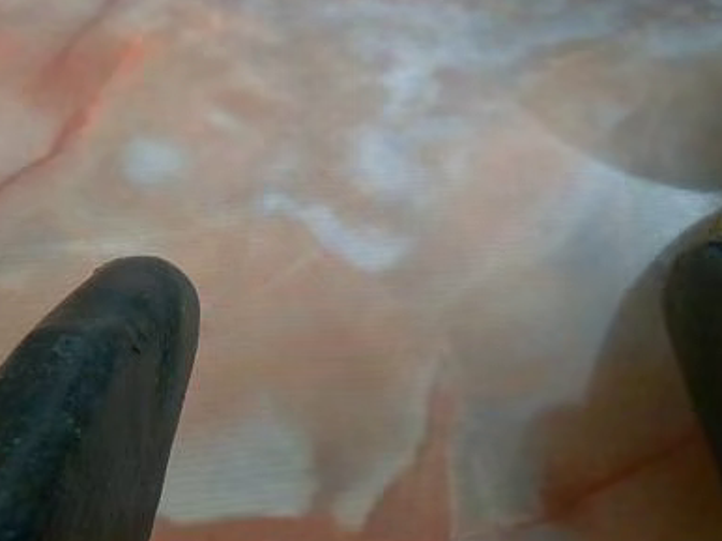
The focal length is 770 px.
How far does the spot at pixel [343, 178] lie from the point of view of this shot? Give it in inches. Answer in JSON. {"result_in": 6.1}
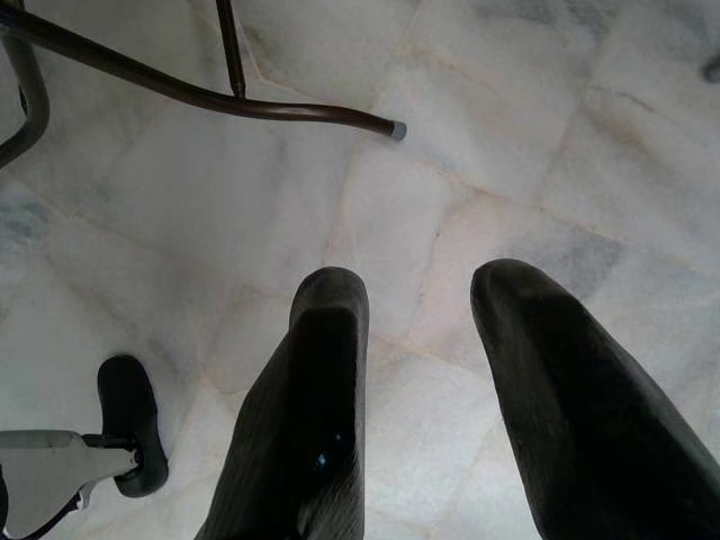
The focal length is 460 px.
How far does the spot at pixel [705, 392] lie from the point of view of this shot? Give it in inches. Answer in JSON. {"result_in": 25.3}
